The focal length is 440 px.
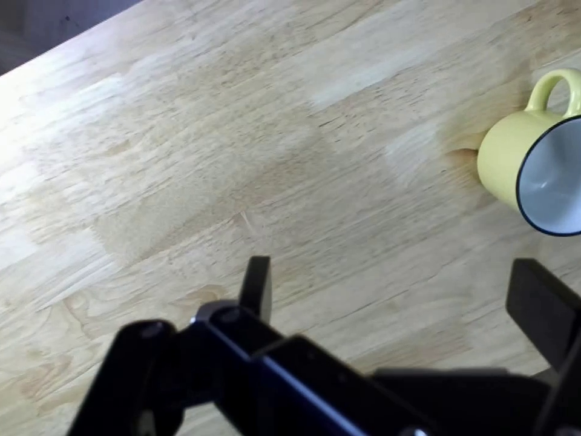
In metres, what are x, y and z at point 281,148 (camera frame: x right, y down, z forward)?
(-0.008, -0.062, 0.400)

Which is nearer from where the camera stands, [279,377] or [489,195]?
[279,377]

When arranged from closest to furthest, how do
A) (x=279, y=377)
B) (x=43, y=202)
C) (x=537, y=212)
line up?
1. (x=279, y=377)
2. (x=537, y=212)
3. (x=43, y=202)

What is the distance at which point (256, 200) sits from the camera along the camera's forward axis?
41.4 centimetres

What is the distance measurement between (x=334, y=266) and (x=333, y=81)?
0.176 meters

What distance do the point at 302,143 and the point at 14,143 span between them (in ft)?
0.805

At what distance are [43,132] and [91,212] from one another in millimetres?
77

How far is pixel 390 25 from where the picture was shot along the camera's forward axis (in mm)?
370

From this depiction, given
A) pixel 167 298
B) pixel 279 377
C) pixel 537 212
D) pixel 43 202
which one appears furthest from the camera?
pixel 167 298

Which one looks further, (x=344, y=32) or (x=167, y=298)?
(x=167, y=298)

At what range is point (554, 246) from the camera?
1.459ft

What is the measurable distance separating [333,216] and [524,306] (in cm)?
28.1

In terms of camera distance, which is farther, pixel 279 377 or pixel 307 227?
pixel 307 227

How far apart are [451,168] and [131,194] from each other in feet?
0.973

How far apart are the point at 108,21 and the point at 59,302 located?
262 millimetres

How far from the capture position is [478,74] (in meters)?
0.386

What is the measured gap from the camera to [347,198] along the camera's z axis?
1.370 ft

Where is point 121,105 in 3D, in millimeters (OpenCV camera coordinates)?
(-142, -95, 383)

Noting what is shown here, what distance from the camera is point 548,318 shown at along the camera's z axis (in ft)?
0.429

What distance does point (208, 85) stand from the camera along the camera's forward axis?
380 mm

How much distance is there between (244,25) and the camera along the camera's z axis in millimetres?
366

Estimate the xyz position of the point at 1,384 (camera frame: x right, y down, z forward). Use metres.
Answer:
(-0.294, 0.170, 0.466)

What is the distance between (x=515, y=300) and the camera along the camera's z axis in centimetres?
15.2
